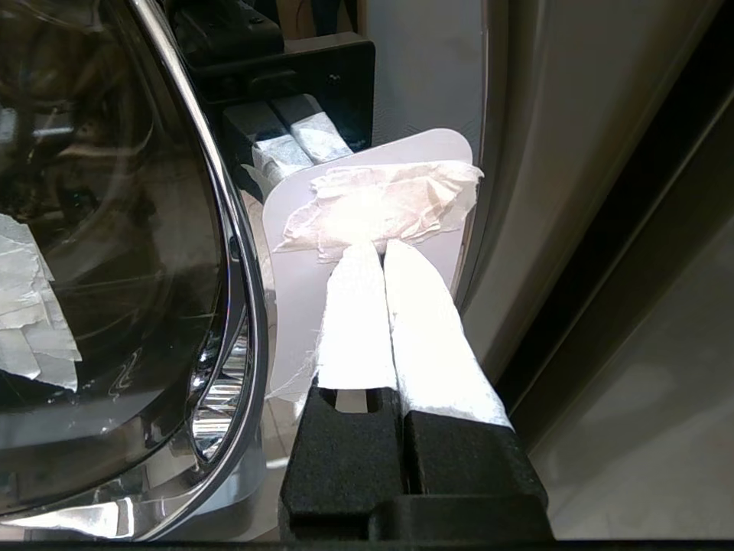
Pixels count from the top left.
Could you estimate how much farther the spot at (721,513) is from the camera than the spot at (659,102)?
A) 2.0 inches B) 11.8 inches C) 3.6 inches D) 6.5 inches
D
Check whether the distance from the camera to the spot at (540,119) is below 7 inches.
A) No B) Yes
B
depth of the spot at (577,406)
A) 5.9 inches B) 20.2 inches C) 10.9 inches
C
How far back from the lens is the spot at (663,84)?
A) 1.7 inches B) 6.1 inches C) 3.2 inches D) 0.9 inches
B
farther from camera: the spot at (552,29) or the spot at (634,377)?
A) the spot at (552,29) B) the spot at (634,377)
B
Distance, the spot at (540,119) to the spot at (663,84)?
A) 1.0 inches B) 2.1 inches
B
